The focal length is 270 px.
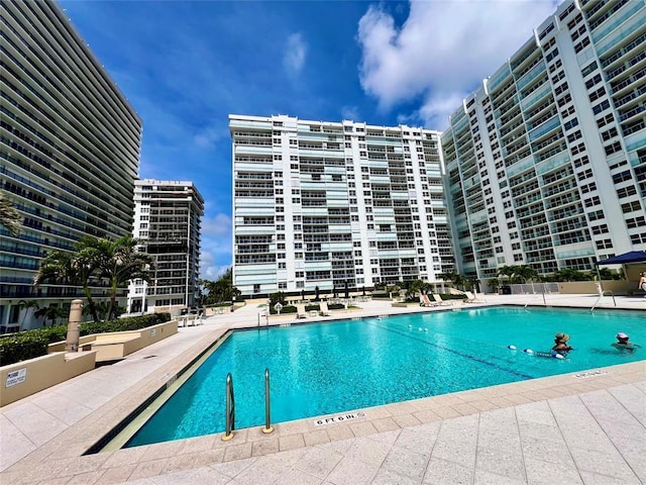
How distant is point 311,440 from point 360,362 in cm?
750

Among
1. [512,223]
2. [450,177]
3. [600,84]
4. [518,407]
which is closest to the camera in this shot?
[518,407]

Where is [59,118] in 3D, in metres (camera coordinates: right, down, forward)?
(-46.14, -21.61, 47.62)

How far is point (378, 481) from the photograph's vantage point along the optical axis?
3.17 meters

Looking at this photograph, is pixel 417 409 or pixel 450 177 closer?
pixel 417 409

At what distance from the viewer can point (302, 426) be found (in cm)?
461

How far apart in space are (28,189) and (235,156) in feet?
108

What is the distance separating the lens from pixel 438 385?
8.30 metres

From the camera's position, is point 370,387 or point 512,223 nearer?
point 370,387

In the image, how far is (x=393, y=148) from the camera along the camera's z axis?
68188mm

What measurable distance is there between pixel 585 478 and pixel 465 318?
1937 cm

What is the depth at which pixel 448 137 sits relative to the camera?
68.2 metres

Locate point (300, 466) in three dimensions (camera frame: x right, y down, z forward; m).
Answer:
(-0.30, 2.92, 3.56)

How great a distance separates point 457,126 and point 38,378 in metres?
75.8

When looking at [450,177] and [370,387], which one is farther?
[450,177]

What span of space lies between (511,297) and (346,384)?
32830mm

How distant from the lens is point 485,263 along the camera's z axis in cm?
5759

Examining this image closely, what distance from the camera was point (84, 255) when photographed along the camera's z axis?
1759cm

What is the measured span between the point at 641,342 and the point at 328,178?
55.9m

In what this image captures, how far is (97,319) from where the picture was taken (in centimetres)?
1638

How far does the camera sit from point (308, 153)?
62406 millimetres

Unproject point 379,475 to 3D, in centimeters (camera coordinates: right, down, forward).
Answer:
(68, 281, 329)

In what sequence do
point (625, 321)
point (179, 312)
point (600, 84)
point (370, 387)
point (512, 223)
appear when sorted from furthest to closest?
point (512, 223)
point (600, 84)
point (179, 312)
point (625, 321)
point (370, 387)
